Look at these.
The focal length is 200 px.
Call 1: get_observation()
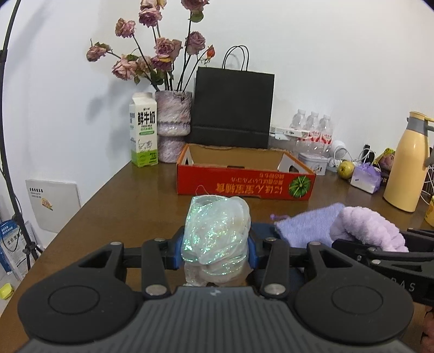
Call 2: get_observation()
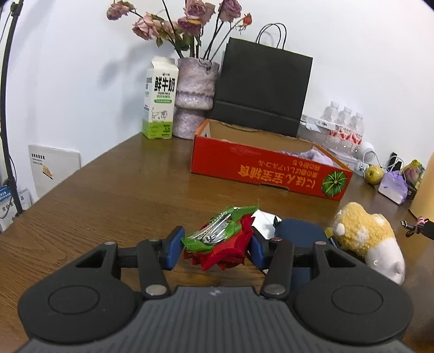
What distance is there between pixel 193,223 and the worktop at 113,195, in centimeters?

Approximately 12.2 cm.

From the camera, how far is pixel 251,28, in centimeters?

Approximately 52.7 cm.

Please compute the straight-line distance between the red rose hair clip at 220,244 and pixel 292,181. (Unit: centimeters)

Approximately 28.2 cm.

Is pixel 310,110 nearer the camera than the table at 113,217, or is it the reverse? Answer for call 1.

The table at 113,217.

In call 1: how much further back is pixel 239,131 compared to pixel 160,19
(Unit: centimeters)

Approximately 24.7 cm.

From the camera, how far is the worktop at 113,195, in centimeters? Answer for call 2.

Approximately 26.0 cm.

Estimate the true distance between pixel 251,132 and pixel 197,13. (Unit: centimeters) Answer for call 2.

Approximately 35.9 cm.

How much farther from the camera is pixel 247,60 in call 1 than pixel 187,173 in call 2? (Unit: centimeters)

27.9 cm.

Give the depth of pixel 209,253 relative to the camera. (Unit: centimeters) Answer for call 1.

Approximately 11.3 cm.

